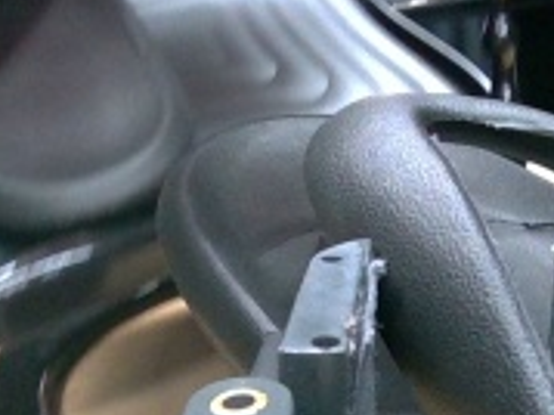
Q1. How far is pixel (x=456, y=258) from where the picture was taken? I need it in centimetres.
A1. 9.2

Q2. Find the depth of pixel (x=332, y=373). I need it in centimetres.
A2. 7.2

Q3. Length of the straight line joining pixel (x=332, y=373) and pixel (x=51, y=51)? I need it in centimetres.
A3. 25.0

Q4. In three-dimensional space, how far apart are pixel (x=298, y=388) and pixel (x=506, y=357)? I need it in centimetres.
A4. 2.8

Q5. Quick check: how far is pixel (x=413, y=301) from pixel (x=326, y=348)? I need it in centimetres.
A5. 2.4

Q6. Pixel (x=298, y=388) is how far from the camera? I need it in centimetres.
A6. 7.3

